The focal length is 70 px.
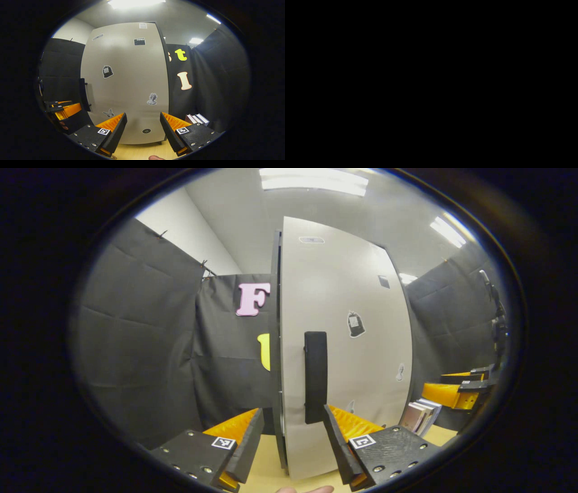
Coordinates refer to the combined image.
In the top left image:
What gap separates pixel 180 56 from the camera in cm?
102.8

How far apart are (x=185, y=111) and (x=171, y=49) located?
3.888ft

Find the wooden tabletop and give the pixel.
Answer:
[138,151]

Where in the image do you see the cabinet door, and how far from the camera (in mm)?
(125, 82), 265 mm

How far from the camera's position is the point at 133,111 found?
267 mm

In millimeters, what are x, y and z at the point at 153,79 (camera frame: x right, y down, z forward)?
(39, -9, 270)

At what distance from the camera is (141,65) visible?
0.269 metres

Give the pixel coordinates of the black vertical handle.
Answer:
(84,94)

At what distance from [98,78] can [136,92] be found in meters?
0.174

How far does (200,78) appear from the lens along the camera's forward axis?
765mm

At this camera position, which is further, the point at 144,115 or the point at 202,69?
the point at 202,69

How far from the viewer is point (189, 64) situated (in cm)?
94.6

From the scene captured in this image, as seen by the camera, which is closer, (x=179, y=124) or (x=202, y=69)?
(x=179, y=124)

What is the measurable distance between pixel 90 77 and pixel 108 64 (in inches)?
4.46

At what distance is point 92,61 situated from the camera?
25.7 cm

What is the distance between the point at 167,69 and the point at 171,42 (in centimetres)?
130.1

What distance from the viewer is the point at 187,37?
3.728 feet

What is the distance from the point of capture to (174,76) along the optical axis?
939 millimetres

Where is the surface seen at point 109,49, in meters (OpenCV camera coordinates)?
(-0.147, -0.163, 0.262)

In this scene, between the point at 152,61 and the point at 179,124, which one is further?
the point at 152,61
